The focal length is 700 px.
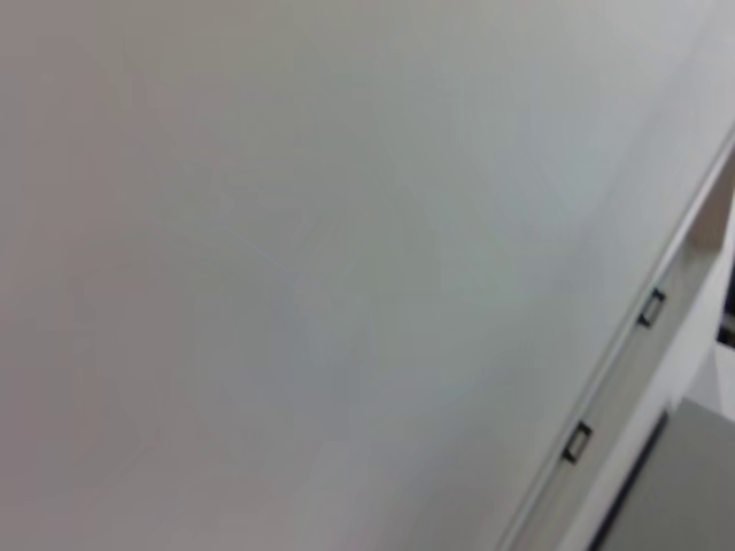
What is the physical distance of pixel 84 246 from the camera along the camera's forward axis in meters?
0.31

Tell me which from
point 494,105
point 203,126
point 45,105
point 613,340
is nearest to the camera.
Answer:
point 45,105

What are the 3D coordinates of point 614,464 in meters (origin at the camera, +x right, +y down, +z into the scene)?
(0.688, 0.500, 1.904)

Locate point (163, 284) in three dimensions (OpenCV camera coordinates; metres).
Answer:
(-0.101, 0.003, 0.360)

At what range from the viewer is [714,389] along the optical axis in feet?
8.10

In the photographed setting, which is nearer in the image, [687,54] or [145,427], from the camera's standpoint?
[145,427]

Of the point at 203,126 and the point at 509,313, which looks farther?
the point at 509,313

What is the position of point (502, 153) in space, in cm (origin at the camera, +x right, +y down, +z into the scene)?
(12.3, -10.9, 60.6)

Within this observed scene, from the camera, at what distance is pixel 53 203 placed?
294 millimetres

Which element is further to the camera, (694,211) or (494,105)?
(694,211)

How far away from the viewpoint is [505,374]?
0.88 m

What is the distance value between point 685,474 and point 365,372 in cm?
204.8

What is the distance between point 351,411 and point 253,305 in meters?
0.19

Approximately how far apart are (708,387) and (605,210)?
1848 mm

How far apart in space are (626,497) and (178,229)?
2.25 metres

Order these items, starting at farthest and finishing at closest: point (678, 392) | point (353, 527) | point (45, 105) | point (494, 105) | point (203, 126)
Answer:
point (678, 392) → point (353, 527) → point (494, 105) → point (203, 126) → point (45, 105)

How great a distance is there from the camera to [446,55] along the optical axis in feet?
1.56

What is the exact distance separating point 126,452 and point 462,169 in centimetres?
32.8

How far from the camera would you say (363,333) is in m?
0.54

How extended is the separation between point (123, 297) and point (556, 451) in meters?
1.12

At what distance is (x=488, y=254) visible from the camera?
0.68 meters

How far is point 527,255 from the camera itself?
760mm

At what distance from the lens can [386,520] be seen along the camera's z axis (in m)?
0.75
